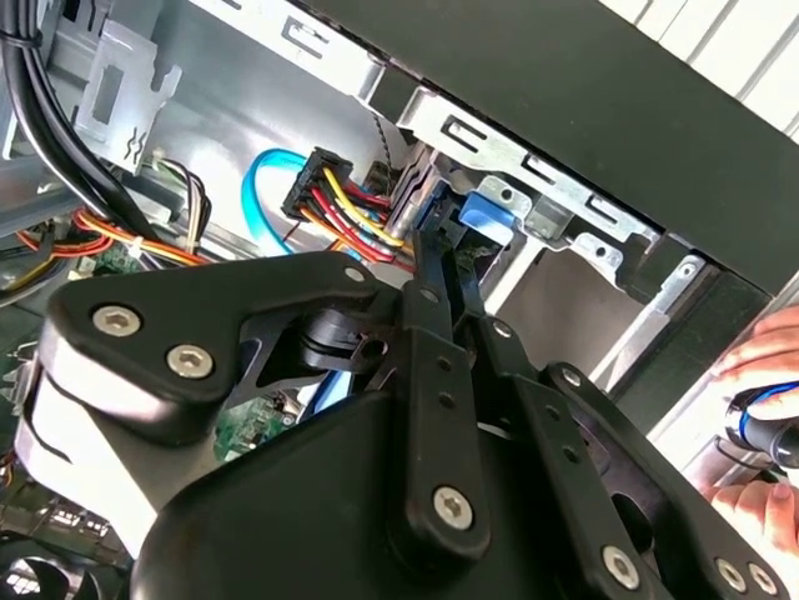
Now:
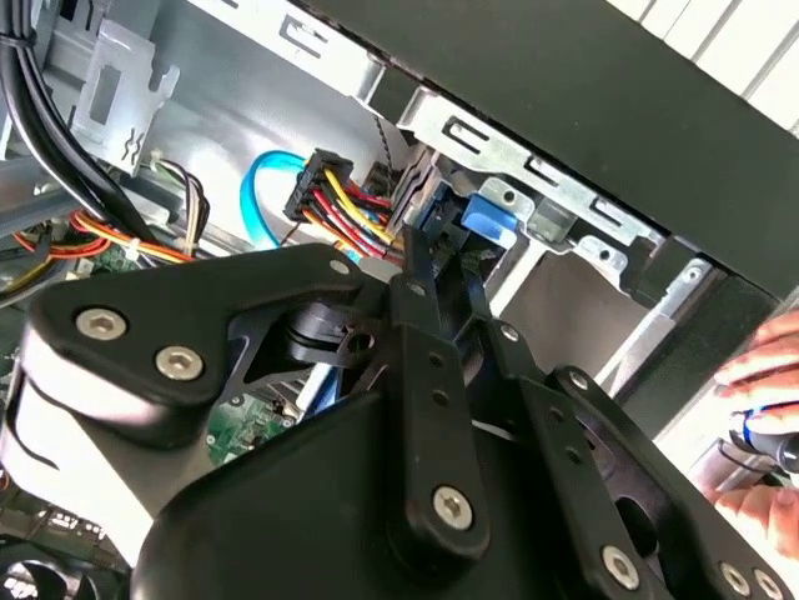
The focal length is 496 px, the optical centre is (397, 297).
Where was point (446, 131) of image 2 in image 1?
[445, 130]
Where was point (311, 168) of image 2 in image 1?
[310, 165]
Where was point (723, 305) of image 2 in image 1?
[716, 301]
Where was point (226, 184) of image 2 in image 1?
[227, 183]
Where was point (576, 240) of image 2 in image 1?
[572, 237]
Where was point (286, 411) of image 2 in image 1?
[287, 408]
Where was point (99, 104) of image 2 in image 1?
[101, 103]
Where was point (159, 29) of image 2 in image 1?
[160, 29]
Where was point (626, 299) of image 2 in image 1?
[621, 295]
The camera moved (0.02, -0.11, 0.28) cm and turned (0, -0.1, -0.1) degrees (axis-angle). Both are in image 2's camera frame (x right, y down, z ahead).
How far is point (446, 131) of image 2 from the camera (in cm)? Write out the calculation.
In image 1: (445, 130)
Lens distortion: small
Without the rotation = (445, 130) rotated by (0, 0.1, 0.1) degrees = (446, 130)
Disparity in y = 130 - 131 = -1 px, too small to triangulate
Depth ≈ 12.8 cm
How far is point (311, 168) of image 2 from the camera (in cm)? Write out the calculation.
In image 1: (310, 165)
Lens distortion: small
Without the rotation = (310, 165) rotated by (0, 0.1, 0.1) degrees = (311, 165)
Disparity in y = 165 - 168 = -3 px, too small to triangulate
Depth ≈ 16.1 cm
